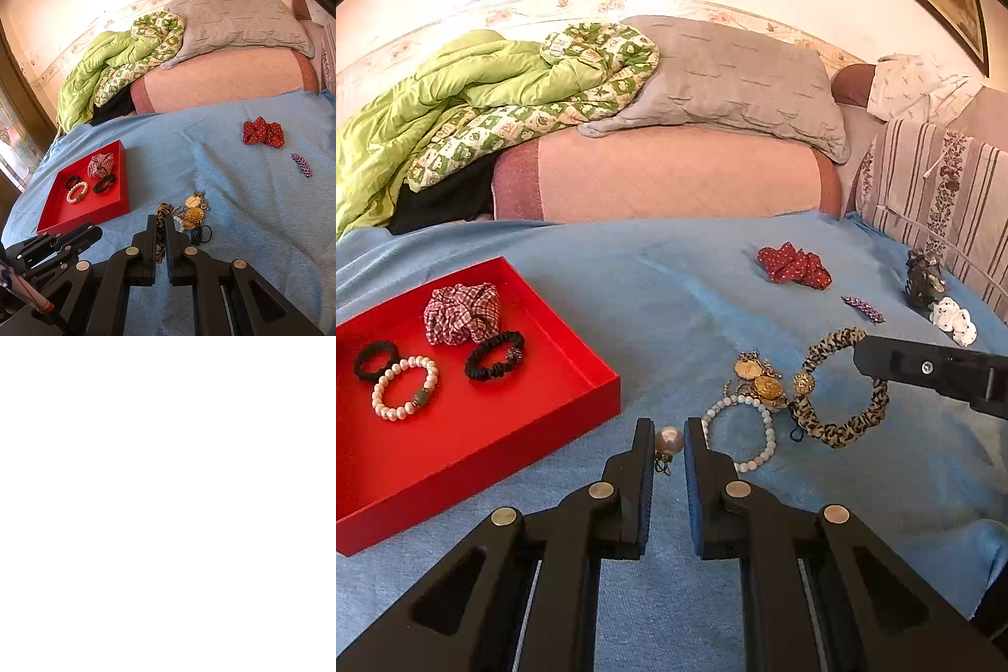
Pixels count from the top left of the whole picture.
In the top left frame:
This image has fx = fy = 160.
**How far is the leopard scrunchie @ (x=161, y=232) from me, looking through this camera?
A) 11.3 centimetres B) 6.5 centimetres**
A)

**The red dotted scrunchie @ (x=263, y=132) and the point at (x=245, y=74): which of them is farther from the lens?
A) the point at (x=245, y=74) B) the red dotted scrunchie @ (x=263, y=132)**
A)

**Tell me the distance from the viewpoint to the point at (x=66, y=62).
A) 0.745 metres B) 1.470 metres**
A)

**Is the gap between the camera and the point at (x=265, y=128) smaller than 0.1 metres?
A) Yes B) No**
B)

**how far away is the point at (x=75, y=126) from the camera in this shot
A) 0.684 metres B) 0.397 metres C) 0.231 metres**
A)

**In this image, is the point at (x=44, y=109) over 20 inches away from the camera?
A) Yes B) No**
A)

